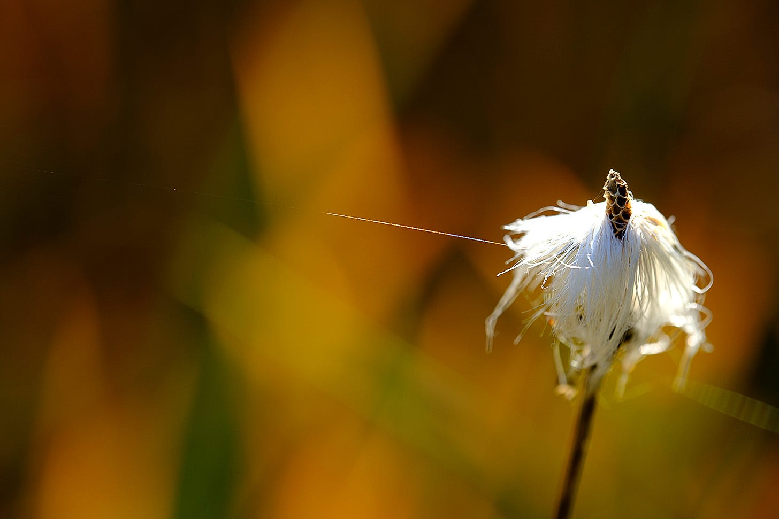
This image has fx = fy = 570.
Question: Please compute the straight-line distance between the cotton grass seedhead at x=608, y=283 and the brown seed capsule at x=617, y=202. Report lengths in inches.
Answer: 0.5 in.

Question: Depth of the cotton grass seedhead at x=608, y=283 from the viewer?
[A] 1.0 in [B] 1.8 in [C] 3.1 in
Answer: C

Question: Distance, the point at x=609, y=317 to the point at x=596, y=240, in inches?
Answer: 0.4 in.

